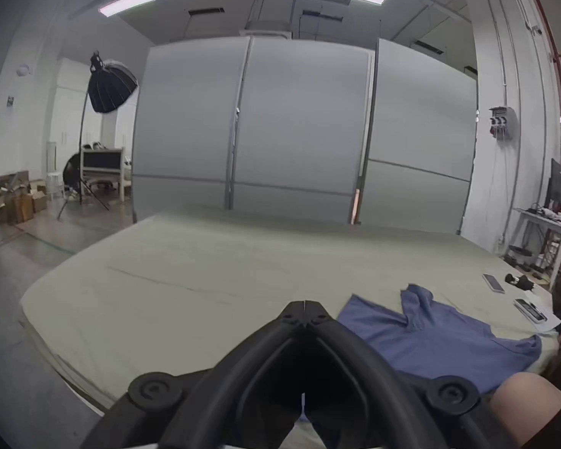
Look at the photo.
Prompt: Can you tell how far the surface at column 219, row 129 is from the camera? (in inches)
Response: 60.4 inches

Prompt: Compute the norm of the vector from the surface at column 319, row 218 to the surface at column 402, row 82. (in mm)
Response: 1362 millimeters

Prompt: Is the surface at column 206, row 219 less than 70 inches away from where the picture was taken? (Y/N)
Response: Y

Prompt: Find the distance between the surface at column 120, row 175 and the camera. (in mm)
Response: 2783 millimeters

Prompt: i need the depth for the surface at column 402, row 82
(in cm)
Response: 133.3 centimeters

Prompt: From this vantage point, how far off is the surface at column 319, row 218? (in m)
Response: 1.716 meters

